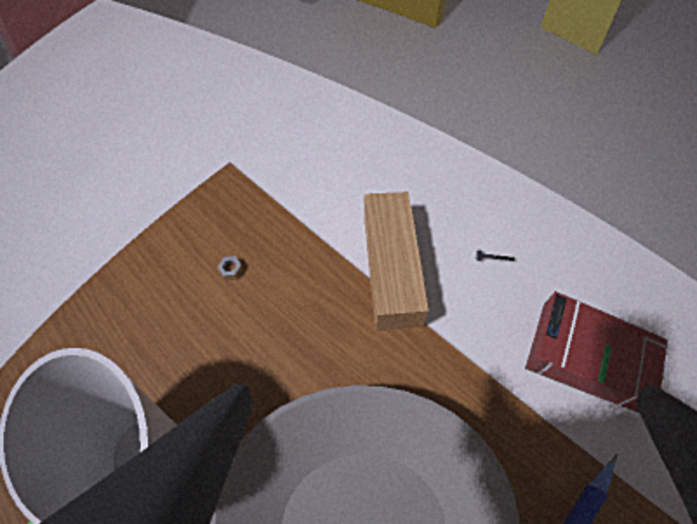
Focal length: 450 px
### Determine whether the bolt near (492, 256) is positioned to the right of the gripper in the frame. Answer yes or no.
yes

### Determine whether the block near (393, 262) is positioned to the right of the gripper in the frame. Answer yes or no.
no

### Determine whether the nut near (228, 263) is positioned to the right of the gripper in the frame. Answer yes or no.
no

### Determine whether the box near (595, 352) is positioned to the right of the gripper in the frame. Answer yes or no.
yes

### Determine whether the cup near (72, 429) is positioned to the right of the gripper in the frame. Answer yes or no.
no

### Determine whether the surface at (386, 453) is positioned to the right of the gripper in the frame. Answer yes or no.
no

